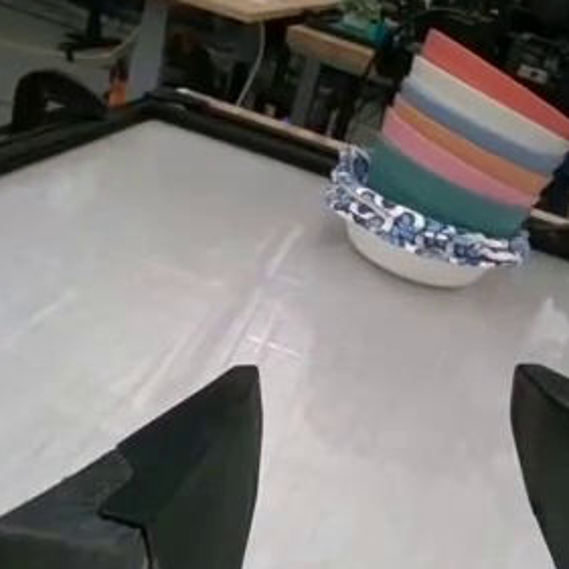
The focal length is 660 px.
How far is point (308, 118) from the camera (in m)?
2.077
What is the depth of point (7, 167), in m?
0.528
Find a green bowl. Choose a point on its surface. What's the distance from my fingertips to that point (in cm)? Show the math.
Where the fingertips would meet: pixel (387, 399), depth ≈ 11.0 cm
Green bowl: pixel (403, 179), depth ≈ 52.5 cm
Forward = object depth - fingertip depth = 52.5 - 11.0 = 41.5 cm
Right of the fingertips ≈ 5.2 cm
Down from the fingertips ≈ -10.3 cm
Straight-line distance = sqrt(forward^2 + right^2 + down^2) = sqrt(41.5^2 + 5.2^2 + (-10.3)^2) = 43.1 cm
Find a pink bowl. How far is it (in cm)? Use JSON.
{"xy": [448, 53], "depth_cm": 48.3}
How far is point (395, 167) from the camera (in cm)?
52.7
